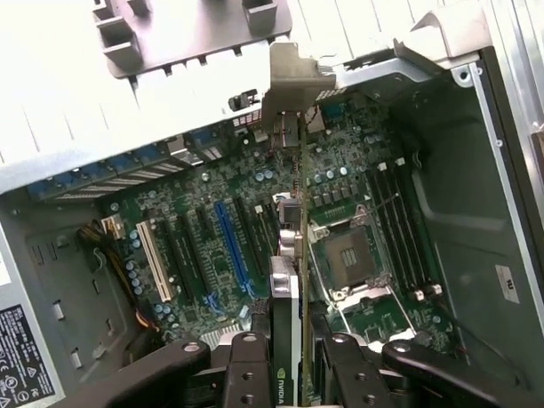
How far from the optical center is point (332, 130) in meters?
0.38

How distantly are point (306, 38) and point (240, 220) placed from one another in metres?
0.22

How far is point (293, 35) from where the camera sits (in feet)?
1.29

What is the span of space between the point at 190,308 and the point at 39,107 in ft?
0.91

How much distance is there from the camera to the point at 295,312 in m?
0.13

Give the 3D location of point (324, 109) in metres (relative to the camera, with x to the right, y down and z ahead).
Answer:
(0.054, -0.098, 0.365)

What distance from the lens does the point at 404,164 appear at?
0.37 metres

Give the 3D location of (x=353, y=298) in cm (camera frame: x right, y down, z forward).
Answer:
(8.7, 10.1, 37.5)

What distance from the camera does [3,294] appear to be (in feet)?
0.73

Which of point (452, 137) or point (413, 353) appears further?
point (452, 137)

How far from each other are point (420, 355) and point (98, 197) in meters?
0.34

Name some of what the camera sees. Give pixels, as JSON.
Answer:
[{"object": "gpu", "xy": [292, 256]}]

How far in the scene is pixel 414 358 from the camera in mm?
95

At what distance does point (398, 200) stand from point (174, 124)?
0.853ft

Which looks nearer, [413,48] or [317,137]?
[413,48]

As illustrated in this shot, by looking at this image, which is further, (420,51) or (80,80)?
(80,80)

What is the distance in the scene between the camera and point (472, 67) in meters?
0.23

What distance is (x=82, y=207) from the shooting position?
33.3 centimetres
